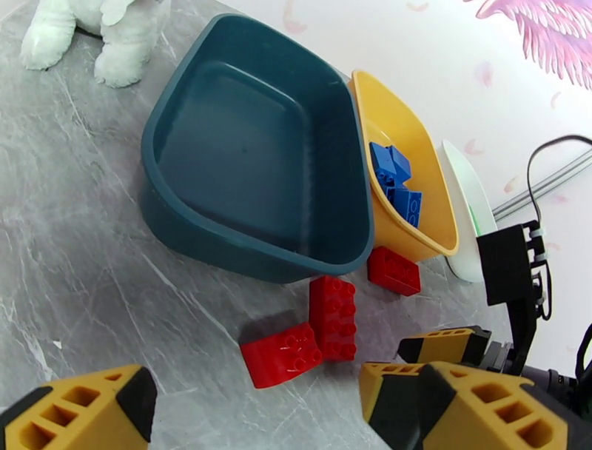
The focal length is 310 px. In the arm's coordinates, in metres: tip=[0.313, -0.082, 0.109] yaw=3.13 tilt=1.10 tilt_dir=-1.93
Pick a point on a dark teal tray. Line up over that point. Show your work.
Dark teal tray: pixel (251, 163)
Where the gripper would land: (192, 382)
Error right in the image ≈ 0.028 m
Error up in the image ≈ 0.176 m
Image right, in the arm's axes = (cos(yaw), sin(yaw)) = (cos(3.13), sin(3.13)) = (-1.000, 0.012)
Image up, in the arm's axes = (-sin(yaw), cos(yaw)) = (-0.012, -1.000)
Move = error right × image right + error up × image up = 0.028 × (-1.000, 0.012) + 0.176 × (-0.012, -1.000) = (-0.030, -0.176) m
Target = tip + move = (0.313, -0.082) + (-0.030, -0.176) = (0.283, -0.258) m
Length of the move = √((-0.030)² + (-0.176)²) = 0.179 m
Lined up before moving (within 0.02 m)? 0.179 ≥ 0.02, so no
